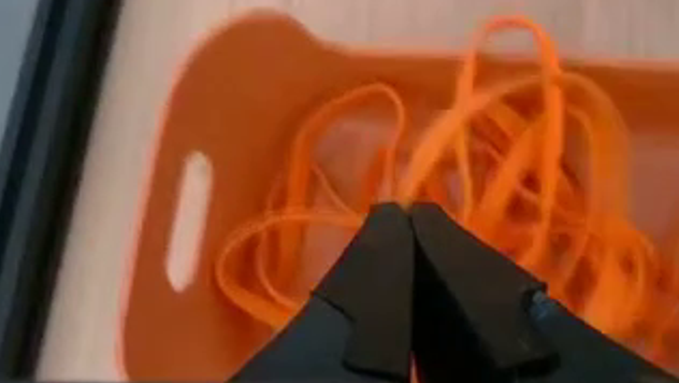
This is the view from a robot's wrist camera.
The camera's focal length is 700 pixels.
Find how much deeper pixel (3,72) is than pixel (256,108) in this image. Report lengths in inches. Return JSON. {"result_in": 42.7}
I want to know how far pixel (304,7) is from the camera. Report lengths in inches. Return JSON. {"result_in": 8.8}
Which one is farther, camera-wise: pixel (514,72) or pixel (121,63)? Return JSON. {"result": "pixel (121,63)"}
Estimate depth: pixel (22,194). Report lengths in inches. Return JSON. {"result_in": 8.6}
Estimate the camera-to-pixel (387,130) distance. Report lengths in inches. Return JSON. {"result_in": 8.0}
